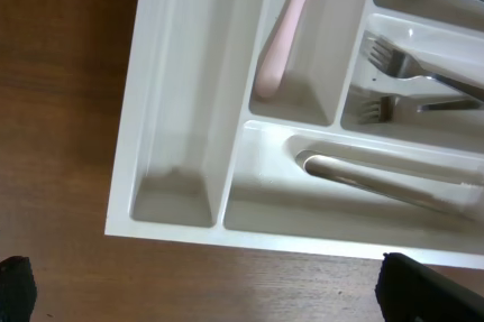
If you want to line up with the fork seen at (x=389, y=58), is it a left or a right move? right
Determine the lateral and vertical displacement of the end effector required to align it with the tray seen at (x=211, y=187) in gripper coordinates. right: 0.3 centimetres / down: 10.8 centimetres
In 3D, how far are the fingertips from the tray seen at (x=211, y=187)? about 23.5 centimetres
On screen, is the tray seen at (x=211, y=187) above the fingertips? yes
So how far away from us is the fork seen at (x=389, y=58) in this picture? about 34.4 centimetres
